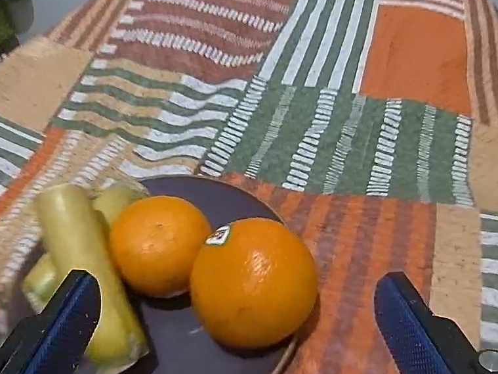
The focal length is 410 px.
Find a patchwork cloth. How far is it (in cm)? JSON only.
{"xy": [376, 101], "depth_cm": 36.1}
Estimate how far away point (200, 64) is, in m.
0.427
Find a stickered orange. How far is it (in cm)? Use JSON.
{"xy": [255, 285], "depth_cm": 18.3}
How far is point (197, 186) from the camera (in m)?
0.296
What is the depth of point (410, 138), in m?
0.335
